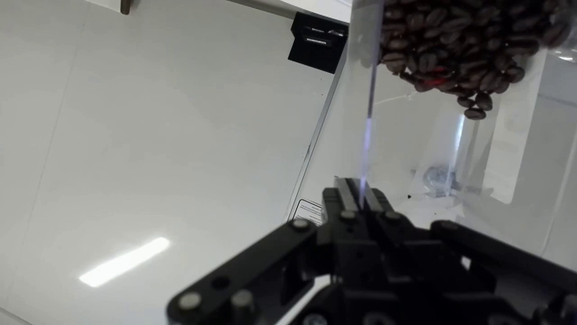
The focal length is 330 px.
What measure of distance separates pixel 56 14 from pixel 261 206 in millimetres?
1417

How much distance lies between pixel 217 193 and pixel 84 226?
0.803 m

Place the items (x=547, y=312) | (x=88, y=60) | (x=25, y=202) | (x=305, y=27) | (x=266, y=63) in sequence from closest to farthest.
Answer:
(x=547, y=312) → (x=305, y=27) → (x=266, y=63) → (x=88, y=60) → (x=25, y=202)

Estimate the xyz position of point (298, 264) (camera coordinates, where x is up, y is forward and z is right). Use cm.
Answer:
(-3.7, 12.0, 0.4)

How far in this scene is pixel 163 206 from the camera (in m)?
1.668

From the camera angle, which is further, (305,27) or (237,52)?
(237,52)

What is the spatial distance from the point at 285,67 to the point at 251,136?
1.146 ft

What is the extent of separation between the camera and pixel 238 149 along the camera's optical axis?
1562 mm

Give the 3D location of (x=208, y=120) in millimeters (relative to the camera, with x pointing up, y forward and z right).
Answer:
(201, 1584, -386)

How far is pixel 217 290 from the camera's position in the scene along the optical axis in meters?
0.088

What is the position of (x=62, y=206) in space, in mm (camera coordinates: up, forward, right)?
(-240, 1799, -1229)

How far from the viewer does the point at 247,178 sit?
1558mm

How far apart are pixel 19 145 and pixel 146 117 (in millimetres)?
795

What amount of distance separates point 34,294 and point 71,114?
42.72 inches

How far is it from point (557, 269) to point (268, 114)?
1.449 meters

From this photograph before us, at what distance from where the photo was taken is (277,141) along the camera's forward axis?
1.516m

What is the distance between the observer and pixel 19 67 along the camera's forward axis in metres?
1.753

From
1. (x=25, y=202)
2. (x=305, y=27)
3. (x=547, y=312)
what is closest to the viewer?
(x=547, y=312)

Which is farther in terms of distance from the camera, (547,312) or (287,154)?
(287,154)

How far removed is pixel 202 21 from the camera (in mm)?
1529

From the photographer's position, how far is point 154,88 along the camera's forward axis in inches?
63.85

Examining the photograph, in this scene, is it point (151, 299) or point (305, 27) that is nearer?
point (305, 27)

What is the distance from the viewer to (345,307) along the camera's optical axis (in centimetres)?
8.3
